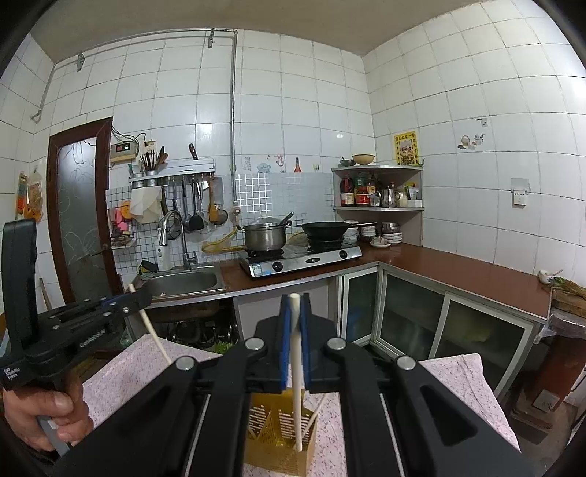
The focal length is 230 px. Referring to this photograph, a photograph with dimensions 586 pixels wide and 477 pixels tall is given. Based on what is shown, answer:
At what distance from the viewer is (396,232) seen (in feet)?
5.872

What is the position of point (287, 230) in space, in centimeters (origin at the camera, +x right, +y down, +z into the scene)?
(-4.5, -8.0, 171.7)

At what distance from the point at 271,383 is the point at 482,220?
65.93 inches

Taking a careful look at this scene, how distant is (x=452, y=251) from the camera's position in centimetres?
138.8

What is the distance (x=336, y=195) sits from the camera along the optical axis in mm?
1872

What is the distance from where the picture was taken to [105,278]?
3.995 ft

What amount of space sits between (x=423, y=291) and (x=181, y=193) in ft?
5.292

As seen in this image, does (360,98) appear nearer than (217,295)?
No

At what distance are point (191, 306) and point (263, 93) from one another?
1.577m

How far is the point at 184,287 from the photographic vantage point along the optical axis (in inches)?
42.71

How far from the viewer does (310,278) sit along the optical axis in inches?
46.75

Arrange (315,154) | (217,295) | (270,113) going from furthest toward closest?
(315,154) > (270,113) > (217,295)

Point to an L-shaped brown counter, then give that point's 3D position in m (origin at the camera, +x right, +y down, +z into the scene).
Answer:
[458,268], at (1.002, 0.161, 1.098)

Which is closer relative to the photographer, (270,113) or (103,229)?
(103,229)

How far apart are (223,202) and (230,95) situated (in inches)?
32.53

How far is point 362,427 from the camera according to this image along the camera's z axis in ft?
0.138

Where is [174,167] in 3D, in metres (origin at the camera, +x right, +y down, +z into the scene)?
(-0.788, -0.491, 1.286)

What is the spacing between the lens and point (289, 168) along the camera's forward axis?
65.64 inches
